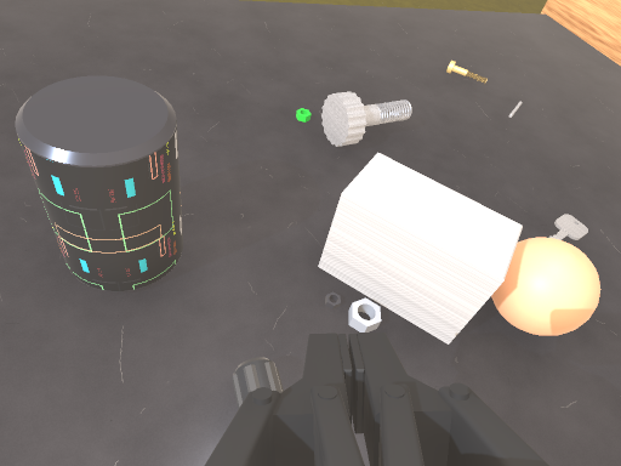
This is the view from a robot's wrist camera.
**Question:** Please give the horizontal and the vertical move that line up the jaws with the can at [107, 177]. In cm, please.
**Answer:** Move 10.5 centimetres left and 4.3 centimetres up.

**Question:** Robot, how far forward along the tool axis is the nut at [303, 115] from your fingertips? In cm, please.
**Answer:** Looks like 32.9 centimetres.

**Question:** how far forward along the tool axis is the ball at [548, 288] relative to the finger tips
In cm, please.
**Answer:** 12.7 centimetres more.

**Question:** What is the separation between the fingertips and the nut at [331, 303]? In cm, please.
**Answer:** Something like 15.8 centimetres.

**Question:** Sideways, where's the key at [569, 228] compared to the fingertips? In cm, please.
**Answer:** About 22.8 centimetres right.

